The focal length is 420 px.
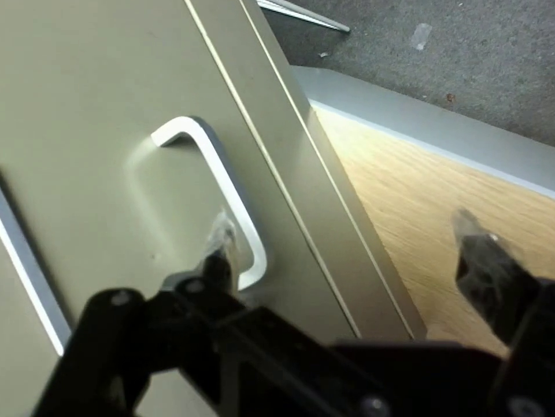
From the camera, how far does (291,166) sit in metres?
0.34

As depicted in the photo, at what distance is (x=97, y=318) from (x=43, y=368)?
0.07m

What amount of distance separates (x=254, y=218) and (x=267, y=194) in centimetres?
8.1

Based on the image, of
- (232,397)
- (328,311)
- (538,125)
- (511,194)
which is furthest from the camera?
(538,125)

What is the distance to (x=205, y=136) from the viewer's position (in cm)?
21.2

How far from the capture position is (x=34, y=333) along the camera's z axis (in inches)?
5.87

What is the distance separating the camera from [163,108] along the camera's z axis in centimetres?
24.7

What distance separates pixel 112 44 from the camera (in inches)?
9.23

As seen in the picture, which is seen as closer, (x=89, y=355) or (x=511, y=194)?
(x=89, y=355)

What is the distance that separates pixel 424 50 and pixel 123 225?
123.2cm

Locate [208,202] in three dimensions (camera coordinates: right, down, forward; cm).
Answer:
(-4.0, -0.4, 24.4)

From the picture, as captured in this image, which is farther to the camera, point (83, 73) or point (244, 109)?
point (244, 109)

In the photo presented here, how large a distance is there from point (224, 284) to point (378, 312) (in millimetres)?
259

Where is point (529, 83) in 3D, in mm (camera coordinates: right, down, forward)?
(655, -325, 1139)

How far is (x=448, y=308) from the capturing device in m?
0.41

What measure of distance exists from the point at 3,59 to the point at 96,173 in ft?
0.20

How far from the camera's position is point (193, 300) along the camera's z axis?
0.358 feet

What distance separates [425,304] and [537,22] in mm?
1029

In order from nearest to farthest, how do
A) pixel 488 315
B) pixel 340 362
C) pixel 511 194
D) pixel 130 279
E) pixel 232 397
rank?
1. pixel 340 362
2. pixel 232 397
3. pixel 488 315
4. pixel 130 279
5. pixel 511 194

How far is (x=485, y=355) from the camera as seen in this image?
96 millimetres

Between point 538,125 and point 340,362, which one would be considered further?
point 538,125

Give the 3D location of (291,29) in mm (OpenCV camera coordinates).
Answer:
(45, -583, 1383)

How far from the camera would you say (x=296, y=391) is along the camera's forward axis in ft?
0.25
